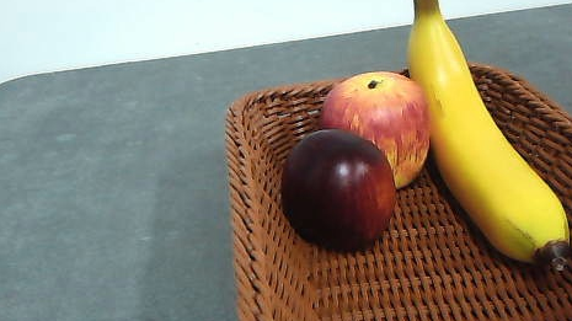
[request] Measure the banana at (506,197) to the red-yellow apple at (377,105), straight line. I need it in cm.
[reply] 9.0 centimeters
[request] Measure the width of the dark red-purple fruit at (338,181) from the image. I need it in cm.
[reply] 6.2 centimeters
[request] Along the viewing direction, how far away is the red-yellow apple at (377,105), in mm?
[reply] 331 millimeters
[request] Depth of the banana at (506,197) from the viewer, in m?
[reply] 0.287 meters
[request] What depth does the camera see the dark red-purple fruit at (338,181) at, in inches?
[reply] 11.6 inches
